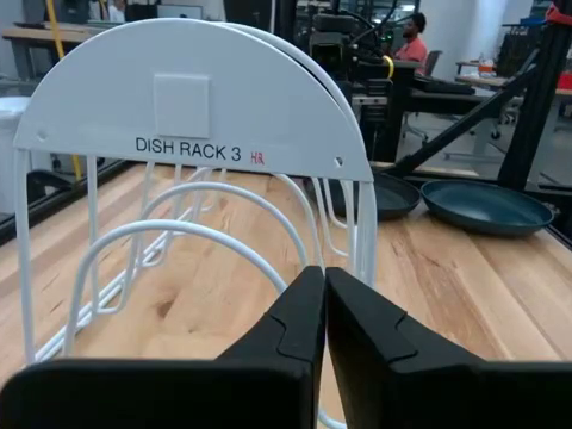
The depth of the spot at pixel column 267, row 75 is 164 millimetres.
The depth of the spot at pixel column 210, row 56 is 164 millimetres.
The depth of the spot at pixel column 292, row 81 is 164 millimetres.
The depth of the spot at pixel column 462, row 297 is 416 millimetres.
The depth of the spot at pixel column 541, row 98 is 652 millimetres.
